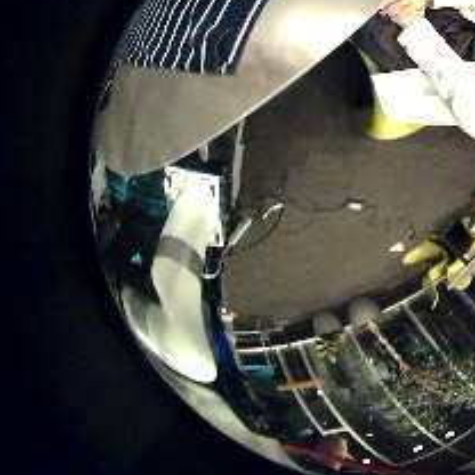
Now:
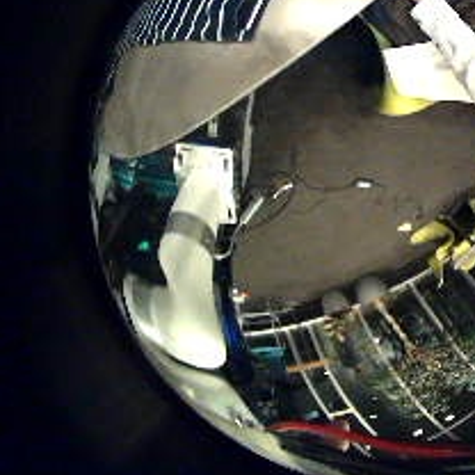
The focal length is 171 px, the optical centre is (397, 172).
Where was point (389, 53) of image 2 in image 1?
[377, 78]
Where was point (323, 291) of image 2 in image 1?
[313, 311]
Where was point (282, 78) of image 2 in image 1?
[270, 103]
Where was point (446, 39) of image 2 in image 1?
[432, 65]
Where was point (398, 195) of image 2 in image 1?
[390, 216]
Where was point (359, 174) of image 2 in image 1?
[350, 195]
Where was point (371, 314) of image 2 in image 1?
[363, 335]
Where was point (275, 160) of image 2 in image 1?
[265, 180]
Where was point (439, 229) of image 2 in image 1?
[432, 249]
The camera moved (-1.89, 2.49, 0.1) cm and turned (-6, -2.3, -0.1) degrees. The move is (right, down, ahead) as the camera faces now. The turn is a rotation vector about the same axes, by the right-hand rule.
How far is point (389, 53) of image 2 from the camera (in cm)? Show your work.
Same point in image 1: (377, 78)
Lens distortion: too large to triangulate
Estimated depth ≈ 48.1 cm
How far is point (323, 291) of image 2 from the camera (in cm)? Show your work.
Same point in image 1: (313, 311)
Lens distortion: too large to triangulate
Estimated depth ≈ 216.9 cm
